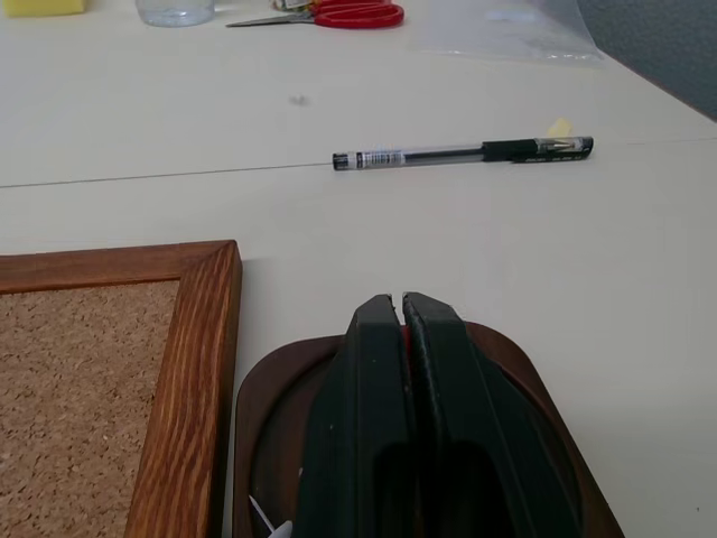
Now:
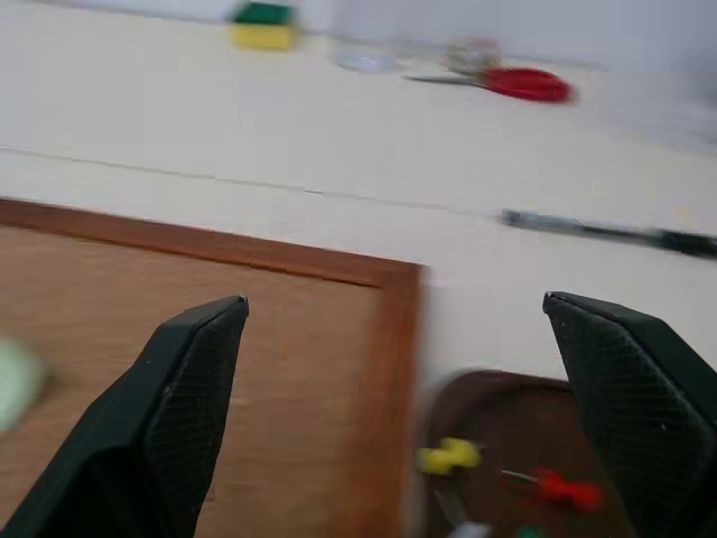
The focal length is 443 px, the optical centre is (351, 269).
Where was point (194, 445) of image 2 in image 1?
on the gripper
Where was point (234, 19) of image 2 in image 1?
out of view
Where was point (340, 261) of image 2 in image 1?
[133, 256]
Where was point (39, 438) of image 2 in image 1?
out of view
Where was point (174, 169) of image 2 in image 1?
out of view
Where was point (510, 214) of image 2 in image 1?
[336, 158]
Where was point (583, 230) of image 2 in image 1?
[413, 159]
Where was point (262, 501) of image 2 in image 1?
out of view
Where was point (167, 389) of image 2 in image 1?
on the gripper
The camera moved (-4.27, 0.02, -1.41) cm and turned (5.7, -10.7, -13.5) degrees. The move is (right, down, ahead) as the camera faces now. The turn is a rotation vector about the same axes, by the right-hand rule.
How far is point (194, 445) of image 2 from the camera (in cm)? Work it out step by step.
Same point in image 1: it moves with the camera, so can't triangulate
Depth by eye ≈ 7.0 cm
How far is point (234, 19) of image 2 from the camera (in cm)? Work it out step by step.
Same point in image 1: out of view, so can't triangulate
Depth by eye ≈ 49.9 cm
